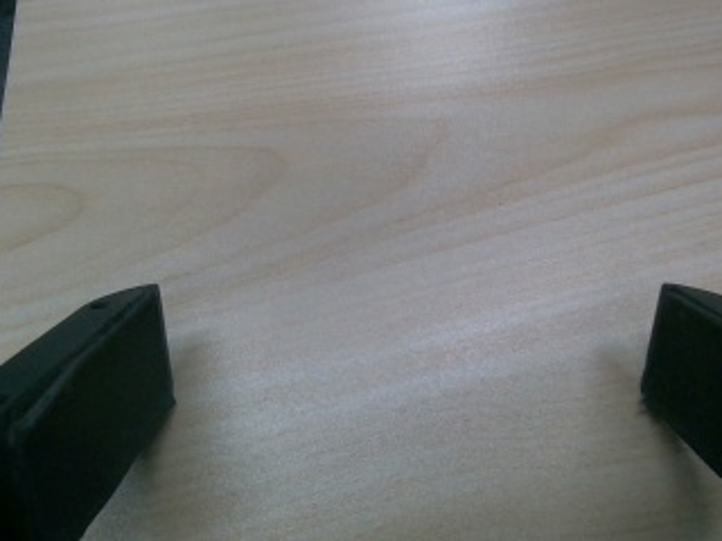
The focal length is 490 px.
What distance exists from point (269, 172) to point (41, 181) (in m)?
0.056

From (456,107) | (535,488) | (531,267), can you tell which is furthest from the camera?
(456,107)

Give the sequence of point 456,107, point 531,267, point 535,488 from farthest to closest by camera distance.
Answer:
point 456,107, point 531,267, point 535,488

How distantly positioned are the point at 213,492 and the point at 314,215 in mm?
62

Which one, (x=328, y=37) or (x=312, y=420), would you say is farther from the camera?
(x=328, y=37)

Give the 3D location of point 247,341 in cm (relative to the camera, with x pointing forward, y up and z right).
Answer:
(10.2, -1.5, -2.4)

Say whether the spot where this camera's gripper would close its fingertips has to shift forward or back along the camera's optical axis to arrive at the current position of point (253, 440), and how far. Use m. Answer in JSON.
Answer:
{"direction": "back", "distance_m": 0.020}

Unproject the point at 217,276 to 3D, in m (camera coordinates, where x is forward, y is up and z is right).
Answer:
(0.108, -0.001, -0.032)

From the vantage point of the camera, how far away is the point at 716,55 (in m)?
0.141

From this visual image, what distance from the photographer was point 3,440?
0.169ft

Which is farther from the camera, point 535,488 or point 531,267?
point 531,267

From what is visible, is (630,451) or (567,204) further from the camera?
(567,204)

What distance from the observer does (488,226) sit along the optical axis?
115 millimetres

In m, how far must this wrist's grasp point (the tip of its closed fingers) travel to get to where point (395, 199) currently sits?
0.025

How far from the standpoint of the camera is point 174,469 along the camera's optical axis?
3.57 inches

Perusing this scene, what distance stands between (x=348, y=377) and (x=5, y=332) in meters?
0.073

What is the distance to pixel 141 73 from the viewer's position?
136mm

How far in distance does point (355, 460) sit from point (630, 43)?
140 mm

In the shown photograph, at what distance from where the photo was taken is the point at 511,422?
0.095 meters

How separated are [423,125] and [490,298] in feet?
0.167

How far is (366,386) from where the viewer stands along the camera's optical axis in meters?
0.098

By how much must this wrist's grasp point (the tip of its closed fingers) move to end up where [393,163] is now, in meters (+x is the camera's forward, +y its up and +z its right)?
(0.009, 0.034, 0.000)

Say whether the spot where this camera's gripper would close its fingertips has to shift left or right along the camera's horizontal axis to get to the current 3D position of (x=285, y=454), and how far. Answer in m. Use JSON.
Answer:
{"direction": "left", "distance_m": 0.023}

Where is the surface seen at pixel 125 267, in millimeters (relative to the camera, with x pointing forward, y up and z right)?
(109, 1, -53)

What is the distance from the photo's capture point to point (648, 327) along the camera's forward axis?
10.4 cm

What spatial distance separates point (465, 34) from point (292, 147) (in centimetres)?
6.5

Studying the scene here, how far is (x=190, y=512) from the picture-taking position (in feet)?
0.288
